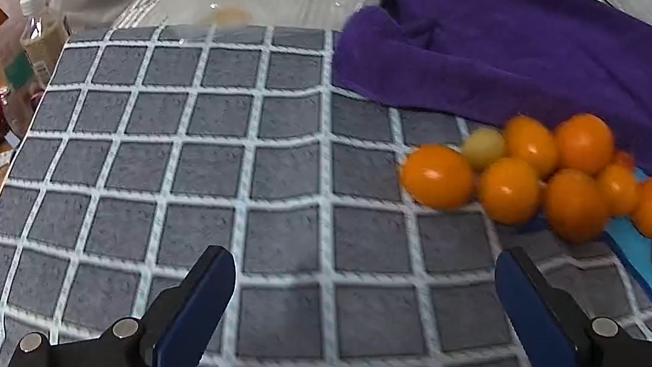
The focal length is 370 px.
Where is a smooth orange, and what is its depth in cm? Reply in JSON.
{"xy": [509, 190], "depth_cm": 17.0}
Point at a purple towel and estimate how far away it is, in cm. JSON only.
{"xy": [464, 36], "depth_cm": 28.3}
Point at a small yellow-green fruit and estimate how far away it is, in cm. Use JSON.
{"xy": [485, 146], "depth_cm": 19.2}
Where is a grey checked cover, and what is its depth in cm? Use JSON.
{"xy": [364, 351], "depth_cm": 13.2}
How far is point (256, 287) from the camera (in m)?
0.146
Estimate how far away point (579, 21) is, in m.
0.339
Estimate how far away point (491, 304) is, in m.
0.153
